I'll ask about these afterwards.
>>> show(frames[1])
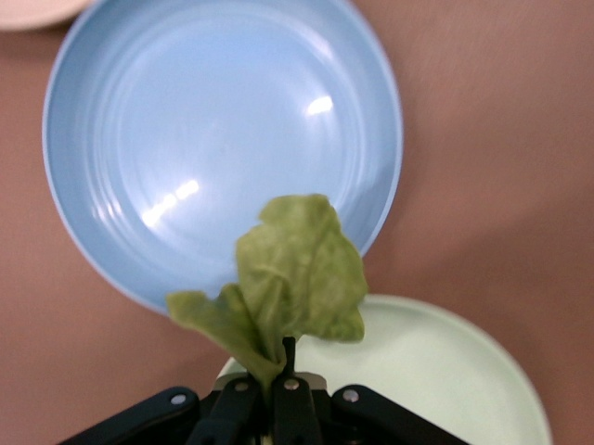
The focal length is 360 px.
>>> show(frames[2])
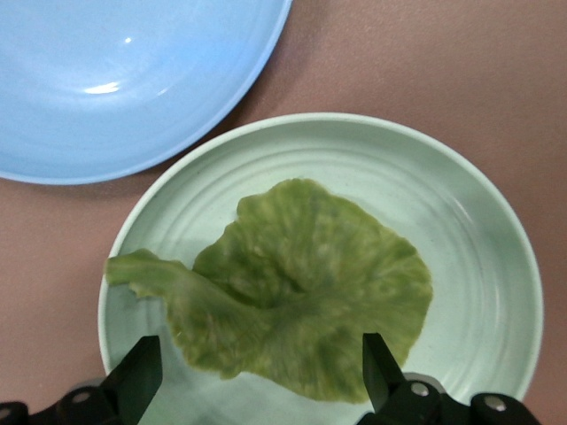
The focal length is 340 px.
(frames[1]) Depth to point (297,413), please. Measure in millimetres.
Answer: 95 millimetres
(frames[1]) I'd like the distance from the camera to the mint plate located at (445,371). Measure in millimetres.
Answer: 212 millimetres
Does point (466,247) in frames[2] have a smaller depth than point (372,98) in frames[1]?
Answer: yes
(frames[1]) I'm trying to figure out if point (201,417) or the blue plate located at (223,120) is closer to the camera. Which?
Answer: point (201,417)
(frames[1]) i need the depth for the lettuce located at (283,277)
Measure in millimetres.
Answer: 132 millimetres
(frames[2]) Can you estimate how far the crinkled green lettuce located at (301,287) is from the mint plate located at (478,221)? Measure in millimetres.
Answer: 86 millimetres
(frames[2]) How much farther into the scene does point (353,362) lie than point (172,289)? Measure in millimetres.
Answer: 25 millimetres
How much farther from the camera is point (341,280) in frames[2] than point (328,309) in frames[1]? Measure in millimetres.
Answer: 25 millimetres
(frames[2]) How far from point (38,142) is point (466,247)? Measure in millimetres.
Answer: 199 millimetres
